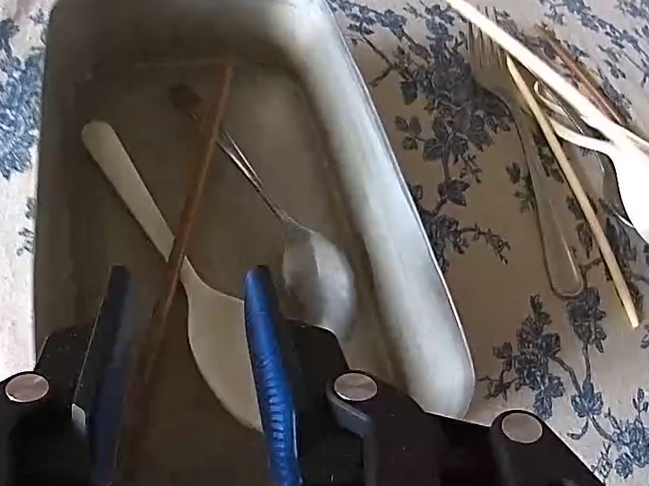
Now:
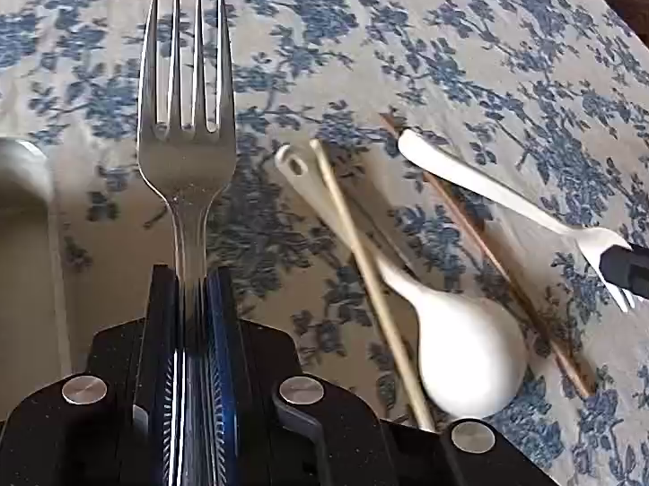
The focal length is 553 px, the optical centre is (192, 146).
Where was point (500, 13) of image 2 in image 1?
out of view
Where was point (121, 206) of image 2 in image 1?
hidden
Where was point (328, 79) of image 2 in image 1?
out of view
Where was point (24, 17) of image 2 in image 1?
out of view
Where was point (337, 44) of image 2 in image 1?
out of view
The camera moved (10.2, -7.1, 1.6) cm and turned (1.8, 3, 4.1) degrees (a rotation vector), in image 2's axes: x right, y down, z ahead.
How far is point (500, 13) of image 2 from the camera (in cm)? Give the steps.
Same point in image 1: out of view, so can't triangulate
Estimated depth ~ 41.9 cm
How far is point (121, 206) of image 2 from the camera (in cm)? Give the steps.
Same point in image 1: hidden, so can't triangulate
Estimated depth ~ 28.1 cm
